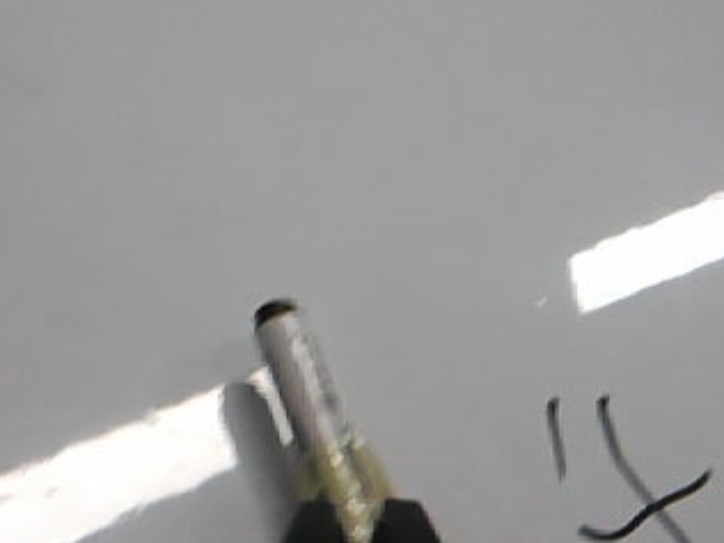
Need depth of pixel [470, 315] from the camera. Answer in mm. 363 mm
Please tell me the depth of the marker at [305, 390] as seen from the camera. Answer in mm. 309 mm
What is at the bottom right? Black hand-drawn lines
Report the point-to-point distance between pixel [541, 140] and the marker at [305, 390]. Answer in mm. 185 mm
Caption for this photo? Gripper holding a marker over a whiteboard
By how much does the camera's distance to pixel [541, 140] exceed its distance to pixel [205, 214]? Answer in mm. 90 mm
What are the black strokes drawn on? The black strokes are on a shiny, light grey surface that looks like a whiteboard.
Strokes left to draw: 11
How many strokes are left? There are 11 strokes left to draw.
